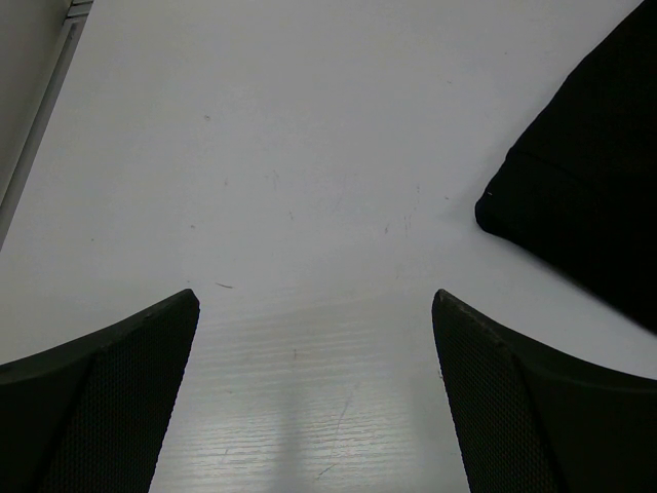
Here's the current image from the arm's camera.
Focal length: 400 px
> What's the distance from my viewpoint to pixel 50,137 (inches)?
14.4
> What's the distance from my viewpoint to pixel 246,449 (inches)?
8.4
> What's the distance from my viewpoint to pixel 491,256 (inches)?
10.1
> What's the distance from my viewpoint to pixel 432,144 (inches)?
12.1
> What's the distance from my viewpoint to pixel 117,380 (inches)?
3.6
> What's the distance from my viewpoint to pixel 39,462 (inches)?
2.7
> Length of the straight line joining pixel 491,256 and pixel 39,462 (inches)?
9.6
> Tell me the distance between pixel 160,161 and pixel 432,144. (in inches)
8.7
